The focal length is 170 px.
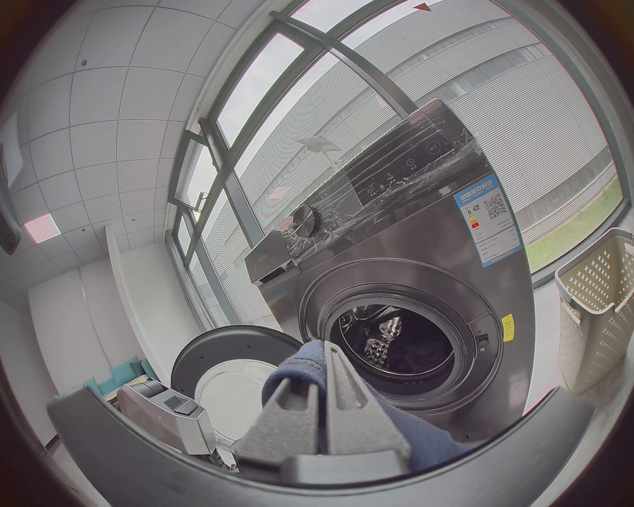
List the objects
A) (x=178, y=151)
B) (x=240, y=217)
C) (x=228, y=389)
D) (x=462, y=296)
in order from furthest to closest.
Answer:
(x=178, y=151)
(x=240, y=217)
(x=228, y=389)
(x=462, y=296)

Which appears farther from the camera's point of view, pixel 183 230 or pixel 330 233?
pixel 183 230

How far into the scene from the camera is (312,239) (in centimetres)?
32.1

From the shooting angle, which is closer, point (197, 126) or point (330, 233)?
point (330, 233)

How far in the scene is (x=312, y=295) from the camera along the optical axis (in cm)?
38.4

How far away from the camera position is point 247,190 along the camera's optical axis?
157.5cm

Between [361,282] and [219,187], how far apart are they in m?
2.079

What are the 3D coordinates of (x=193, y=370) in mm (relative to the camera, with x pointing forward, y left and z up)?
(321, 316, -302)

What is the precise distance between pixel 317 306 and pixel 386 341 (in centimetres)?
42.0

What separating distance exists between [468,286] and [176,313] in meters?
4.223

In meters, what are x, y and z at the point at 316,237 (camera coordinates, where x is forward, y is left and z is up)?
(0.314, 0.002, 0.027)

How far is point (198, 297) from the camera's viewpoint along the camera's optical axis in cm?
314.4

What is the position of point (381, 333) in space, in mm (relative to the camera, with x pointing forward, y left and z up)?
(634, -259, -329)

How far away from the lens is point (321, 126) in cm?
103.6

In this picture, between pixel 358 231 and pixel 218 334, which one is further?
pixel 218 334

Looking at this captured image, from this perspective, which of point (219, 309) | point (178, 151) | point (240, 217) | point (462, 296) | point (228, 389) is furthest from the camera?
point (219, 309)

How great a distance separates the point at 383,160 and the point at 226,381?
0.555 m

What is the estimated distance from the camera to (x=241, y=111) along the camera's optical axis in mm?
1346

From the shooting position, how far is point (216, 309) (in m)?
2.786

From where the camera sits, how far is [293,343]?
16.14 inches

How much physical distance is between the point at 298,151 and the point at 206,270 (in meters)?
2.351

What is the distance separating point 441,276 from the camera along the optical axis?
0.729 feet

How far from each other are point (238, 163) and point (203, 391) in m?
1.865
